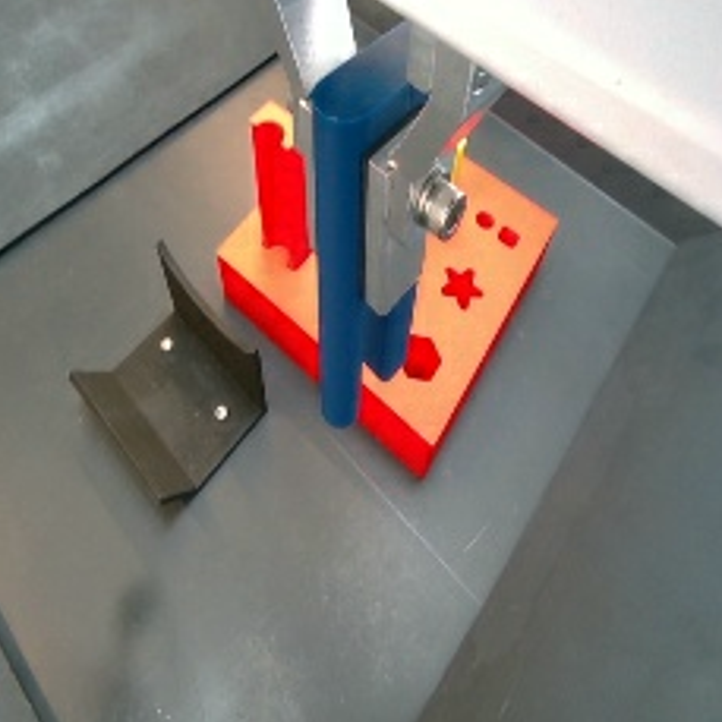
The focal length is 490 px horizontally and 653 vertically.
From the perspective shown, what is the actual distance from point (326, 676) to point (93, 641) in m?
0.168

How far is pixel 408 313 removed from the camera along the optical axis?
0.594 feet

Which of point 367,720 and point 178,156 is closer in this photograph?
point 367,720

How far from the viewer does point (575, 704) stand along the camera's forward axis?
0.933 feet

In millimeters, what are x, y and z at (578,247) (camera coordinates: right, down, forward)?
(234, -92, 535)

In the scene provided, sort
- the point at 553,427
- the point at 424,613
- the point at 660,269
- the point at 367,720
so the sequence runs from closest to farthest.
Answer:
the point at 367,720 < the point at 424,613 < the point at 553,427 < the point at 660,269

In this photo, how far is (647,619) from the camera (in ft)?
0.966

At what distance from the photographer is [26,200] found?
19.02 inches

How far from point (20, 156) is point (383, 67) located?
0.509 m

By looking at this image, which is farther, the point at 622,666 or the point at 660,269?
the point at 660,269

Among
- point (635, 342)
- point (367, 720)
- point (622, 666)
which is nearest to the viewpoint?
point (622, 666)

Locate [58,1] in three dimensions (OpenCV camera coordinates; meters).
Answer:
(-0.314, -0.280, 0.488)

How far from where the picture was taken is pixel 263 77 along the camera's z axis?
620 mm

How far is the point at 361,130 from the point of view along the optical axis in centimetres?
11.5

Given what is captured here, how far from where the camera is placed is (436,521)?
0.399m

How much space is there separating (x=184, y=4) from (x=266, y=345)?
34.5 centimetres

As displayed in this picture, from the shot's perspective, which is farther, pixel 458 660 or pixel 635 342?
pixel 635 342

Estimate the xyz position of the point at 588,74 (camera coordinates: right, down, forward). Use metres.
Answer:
(0.032, -0.030, 0.069)

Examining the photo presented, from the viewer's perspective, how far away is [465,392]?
1.336 ft

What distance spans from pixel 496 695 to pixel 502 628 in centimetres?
3.8

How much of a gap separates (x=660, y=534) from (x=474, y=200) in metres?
0.269

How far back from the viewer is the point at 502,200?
486mm

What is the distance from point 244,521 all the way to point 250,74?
0.443 metres
